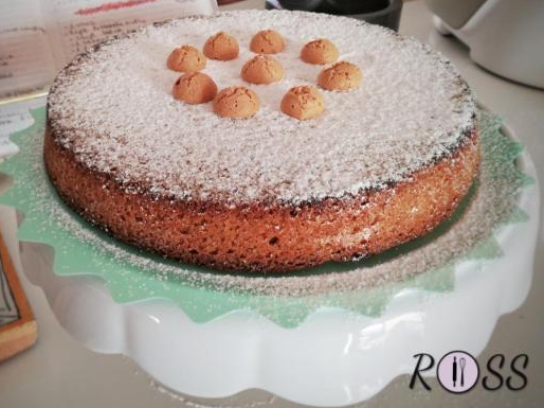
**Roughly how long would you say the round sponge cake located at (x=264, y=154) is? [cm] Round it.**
25 centimetres

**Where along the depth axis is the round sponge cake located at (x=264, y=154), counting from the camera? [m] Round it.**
0.50 metres

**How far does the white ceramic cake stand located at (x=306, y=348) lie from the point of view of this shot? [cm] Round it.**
45 centimetres

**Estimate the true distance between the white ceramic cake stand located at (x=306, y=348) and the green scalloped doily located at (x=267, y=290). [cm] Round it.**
3 centimetres

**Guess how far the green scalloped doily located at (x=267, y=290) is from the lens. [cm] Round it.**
46 centimetres

